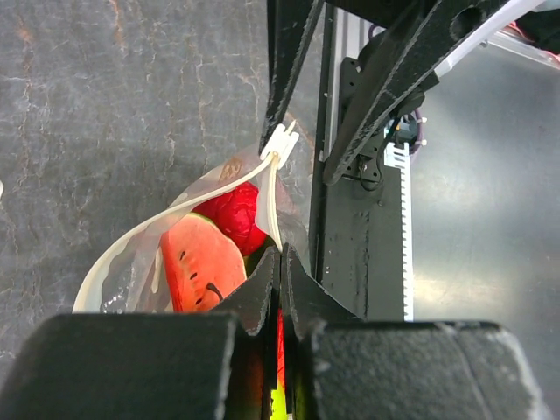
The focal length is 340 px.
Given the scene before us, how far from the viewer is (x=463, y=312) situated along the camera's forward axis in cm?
45.9

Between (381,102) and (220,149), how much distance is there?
1.049 ft

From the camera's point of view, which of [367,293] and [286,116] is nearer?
[367,293]

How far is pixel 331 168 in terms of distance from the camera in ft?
0.513

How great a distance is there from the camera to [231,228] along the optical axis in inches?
9.18

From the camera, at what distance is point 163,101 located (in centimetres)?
42.1

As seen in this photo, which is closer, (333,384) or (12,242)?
(333,384)

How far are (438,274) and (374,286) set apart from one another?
0.105 metres

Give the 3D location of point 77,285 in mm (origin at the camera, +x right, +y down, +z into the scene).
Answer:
(-205, 74, 336)

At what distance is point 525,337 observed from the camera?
47.7cm

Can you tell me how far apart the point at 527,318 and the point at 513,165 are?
9.91 inches

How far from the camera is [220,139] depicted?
42.9 cm

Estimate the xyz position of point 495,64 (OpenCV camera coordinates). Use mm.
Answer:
(402, -280, 647)

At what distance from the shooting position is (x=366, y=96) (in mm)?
137

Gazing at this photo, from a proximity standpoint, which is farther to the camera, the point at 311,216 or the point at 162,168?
the point at 311,216

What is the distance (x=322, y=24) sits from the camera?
543 mm

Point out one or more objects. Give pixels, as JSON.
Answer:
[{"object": "watermelon slice", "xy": [197, 262]}, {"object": "zipper", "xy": [273, 197]}]

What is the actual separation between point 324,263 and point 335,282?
1.02 inches
